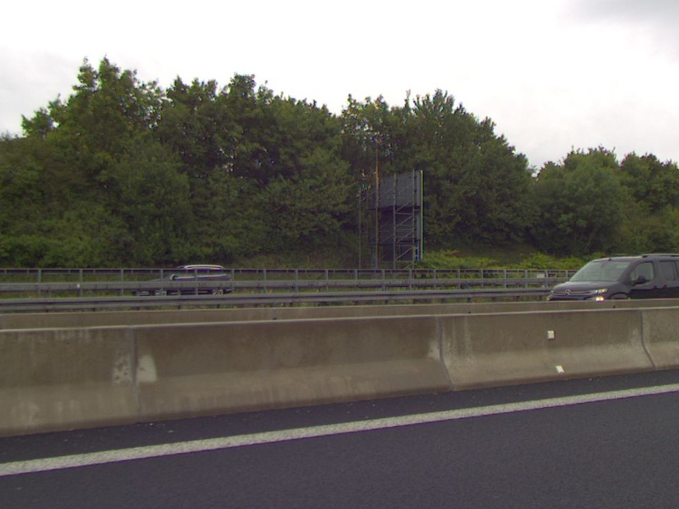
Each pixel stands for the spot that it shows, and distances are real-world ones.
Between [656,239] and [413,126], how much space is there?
27282mm

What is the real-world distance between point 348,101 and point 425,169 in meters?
7.88

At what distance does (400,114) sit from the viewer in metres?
58.9

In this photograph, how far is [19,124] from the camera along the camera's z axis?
51.6 meters

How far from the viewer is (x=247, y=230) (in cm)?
4818

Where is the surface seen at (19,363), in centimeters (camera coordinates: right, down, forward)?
(-265, 86, 608)

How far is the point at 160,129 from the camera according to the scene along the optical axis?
158 feet

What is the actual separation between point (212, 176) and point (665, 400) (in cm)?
4466

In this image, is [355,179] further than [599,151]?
No

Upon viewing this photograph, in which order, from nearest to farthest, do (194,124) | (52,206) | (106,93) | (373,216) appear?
1. (52,206)
2. (106,93)
3. (194,124)
4. (373,216)

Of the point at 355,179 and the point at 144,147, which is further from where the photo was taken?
the point at 355,179

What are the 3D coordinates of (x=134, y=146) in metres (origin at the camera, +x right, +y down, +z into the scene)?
(-12.48, -6.30, 44.84)

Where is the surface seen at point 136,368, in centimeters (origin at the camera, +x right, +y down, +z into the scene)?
(-181, 98, 659)

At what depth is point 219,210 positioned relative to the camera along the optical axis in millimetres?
48127

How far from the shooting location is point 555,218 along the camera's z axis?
62.4 m

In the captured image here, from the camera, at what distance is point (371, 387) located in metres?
7.76

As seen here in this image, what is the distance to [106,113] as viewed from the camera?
48351 millimetres

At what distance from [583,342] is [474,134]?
56.1m

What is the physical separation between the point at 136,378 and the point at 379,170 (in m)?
51.2

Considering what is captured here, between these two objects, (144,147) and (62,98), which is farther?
(62,98)

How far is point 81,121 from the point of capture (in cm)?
5124

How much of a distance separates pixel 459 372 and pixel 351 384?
143 cm

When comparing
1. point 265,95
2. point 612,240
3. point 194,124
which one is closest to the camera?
point 194,124
